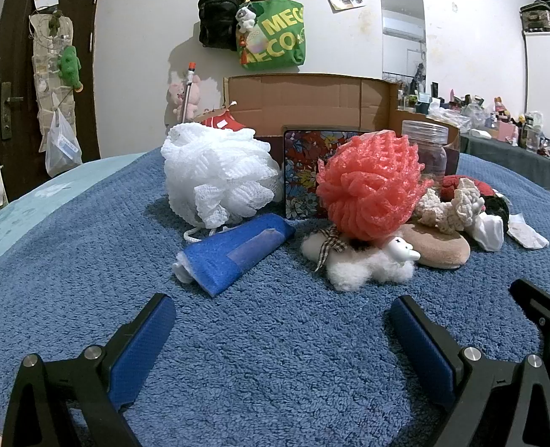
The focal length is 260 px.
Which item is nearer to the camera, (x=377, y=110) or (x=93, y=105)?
(x=377, y=110)

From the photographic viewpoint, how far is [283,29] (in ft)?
3.183

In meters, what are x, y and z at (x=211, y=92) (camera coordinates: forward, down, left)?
(1.257, -0.710, 0.346)

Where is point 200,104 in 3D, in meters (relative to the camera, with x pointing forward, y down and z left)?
(1.281, -0.650, 0.411)

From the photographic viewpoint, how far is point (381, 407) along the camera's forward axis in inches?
2.54

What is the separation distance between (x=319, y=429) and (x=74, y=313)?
0.402 feet

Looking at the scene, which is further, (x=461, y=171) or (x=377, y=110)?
(x=377, y=110)

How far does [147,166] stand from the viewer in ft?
1.156

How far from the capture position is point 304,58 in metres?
1.110

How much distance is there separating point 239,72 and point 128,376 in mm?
1434

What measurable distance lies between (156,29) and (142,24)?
0.376ft

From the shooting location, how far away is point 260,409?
68 millimetres

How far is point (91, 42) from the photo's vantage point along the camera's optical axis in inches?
40.08

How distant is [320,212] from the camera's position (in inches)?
7.61

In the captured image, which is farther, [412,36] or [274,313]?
[412,36]

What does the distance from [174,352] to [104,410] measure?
47 millimetres

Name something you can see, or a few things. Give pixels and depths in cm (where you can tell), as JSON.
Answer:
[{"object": "blue tube", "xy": [237, 251], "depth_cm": 13.1}, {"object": "floral tin", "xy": [304, 173], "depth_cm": 18.0}, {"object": "coral foam net", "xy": [370, 190]}, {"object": "white fluffy rabbit toy", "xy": [364, 262], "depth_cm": 12.3}, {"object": "blue towel", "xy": [283, 376], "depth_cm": 8.0}, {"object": "white mesh bath pouf", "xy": [218, 177]}]

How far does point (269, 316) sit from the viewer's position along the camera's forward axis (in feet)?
0.349
